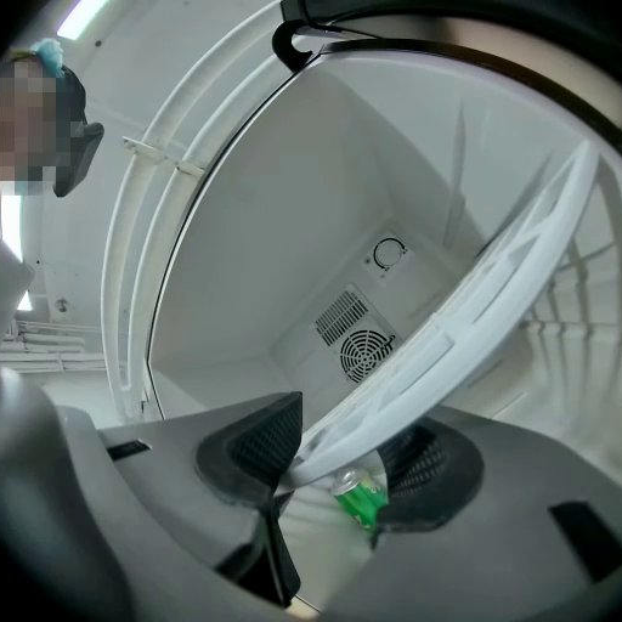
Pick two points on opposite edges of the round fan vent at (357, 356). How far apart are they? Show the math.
Real span ≈ 7.3 cm
Edge pixels: (344, 370), (379, 334)
Span in the image = sqrt((379 - 344)^2 + (370 - 334)^2) = 50 px
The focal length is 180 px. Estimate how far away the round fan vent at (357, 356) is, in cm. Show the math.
Distance = focal length * real span / span in the image = 180 * 7.3 / 50 = 26.3 cm
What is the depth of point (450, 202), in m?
0.11
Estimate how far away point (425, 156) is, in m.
0.09
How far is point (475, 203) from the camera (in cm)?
9.1
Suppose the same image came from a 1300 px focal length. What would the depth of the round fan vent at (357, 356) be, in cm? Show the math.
Distance = focal length * real span / span in the image = 1300 * 7.3 / 50 = 189.8 cm
